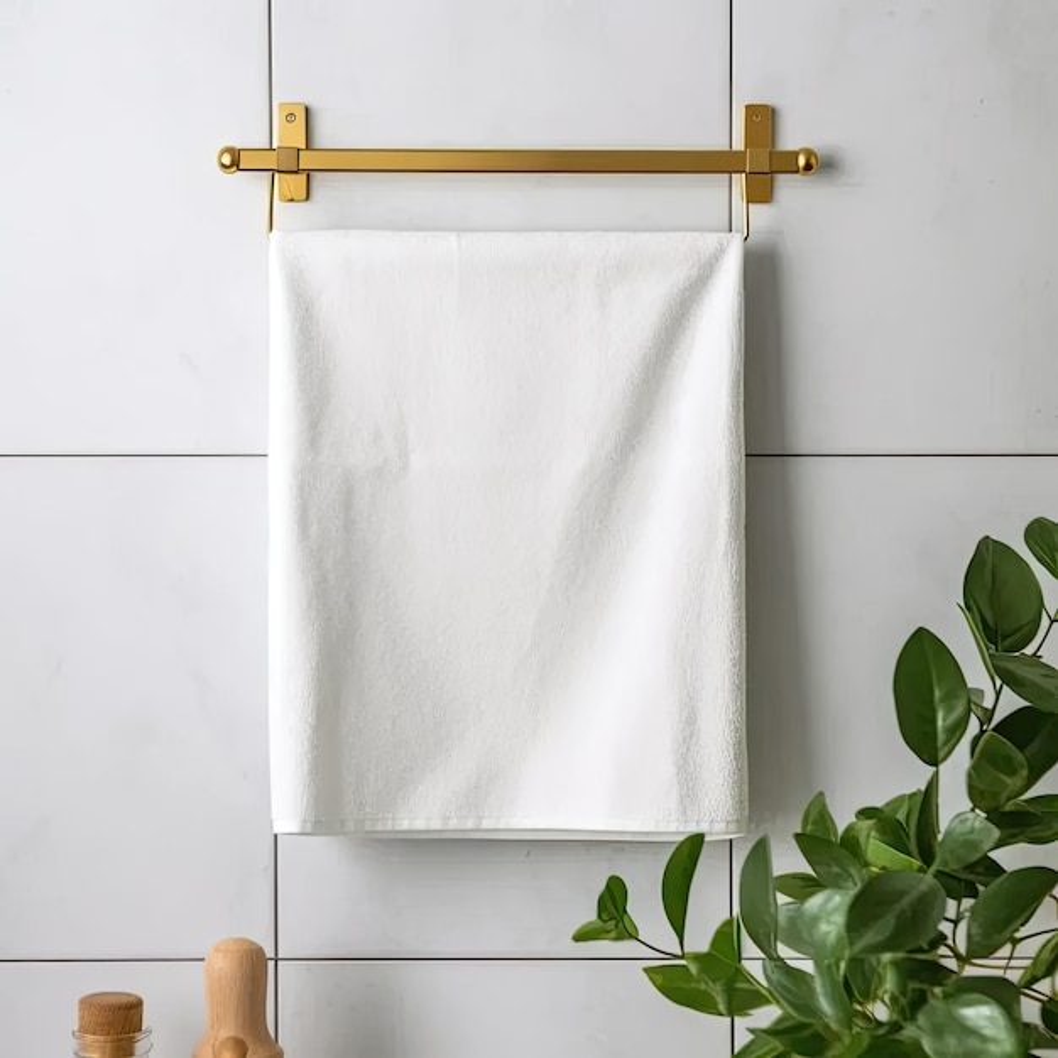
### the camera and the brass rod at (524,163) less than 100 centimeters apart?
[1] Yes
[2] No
2

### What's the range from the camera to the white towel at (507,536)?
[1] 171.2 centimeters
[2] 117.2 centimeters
1

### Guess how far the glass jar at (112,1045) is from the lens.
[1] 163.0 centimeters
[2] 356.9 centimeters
1

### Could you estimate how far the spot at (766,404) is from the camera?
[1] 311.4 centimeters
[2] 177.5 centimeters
2

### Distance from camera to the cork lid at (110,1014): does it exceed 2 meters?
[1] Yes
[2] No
2

